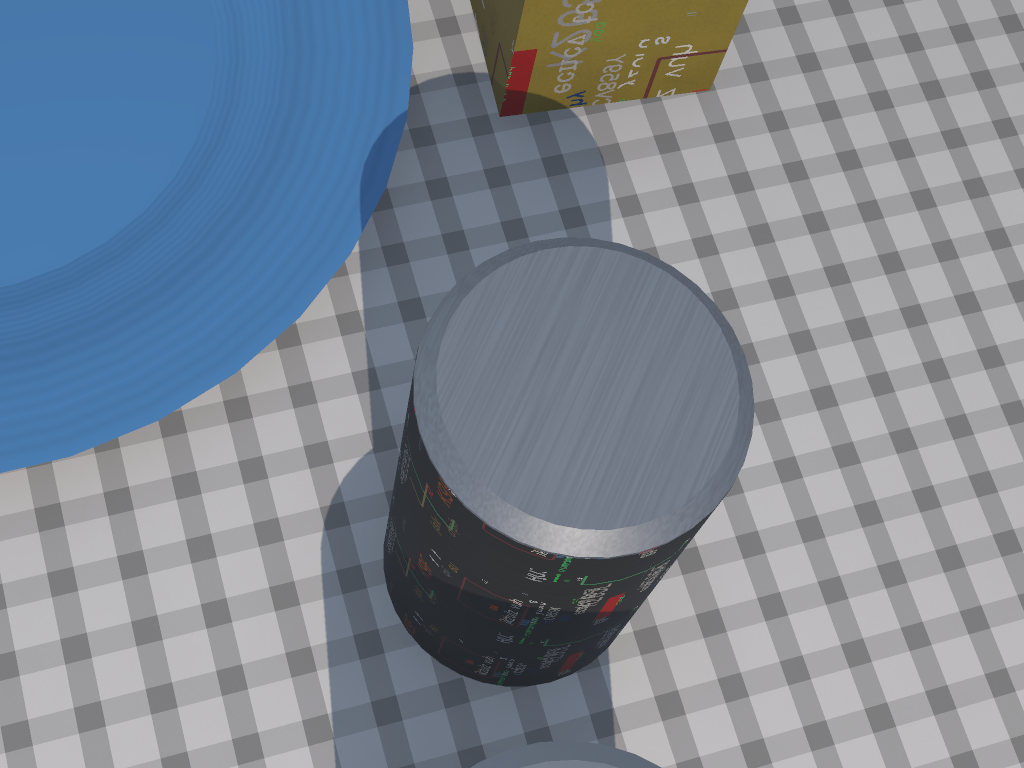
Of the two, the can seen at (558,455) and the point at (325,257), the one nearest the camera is the can seen at (558,455).
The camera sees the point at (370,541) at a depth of 16.3 in.
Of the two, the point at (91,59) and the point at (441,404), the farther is the point at (91,59).
